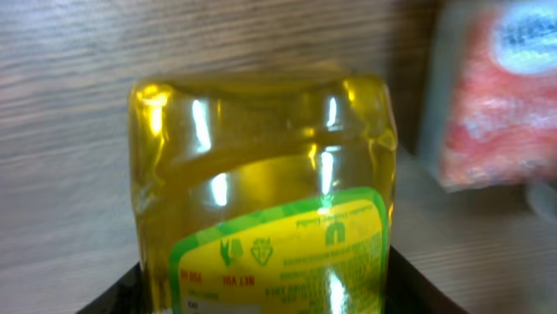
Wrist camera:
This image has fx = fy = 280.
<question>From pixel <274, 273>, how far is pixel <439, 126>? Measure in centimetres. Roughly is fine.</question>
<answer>~10cm.</answer>
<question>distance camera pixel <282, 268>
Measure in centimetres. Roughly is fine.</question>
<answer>~6cm.</answer>
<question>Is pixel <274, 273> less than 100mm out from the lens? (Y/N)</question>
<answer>Y.</answer>
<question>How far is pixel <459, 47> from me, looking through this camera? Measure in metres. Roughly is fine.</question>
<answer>~0.10m.</answer>
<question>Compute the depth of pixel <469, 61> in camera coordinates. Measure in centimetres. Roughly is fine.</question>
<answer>~10cm.</answer>
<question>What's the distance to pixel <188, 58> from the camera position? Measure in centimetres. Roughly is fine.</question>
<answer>~11cm.</answer>
